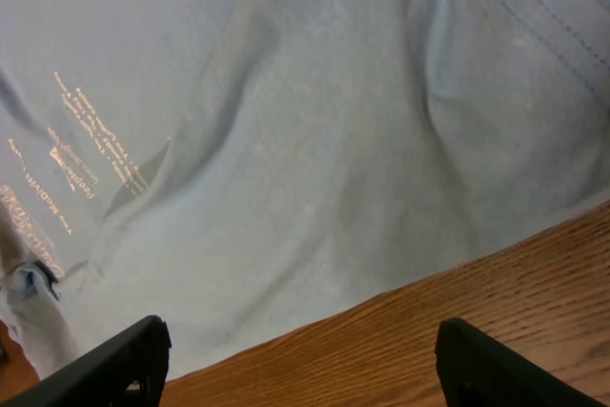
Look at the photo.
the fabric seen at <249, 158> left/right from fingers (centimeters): left: 2.8
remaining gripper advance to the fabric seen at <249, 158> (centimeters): 11.4
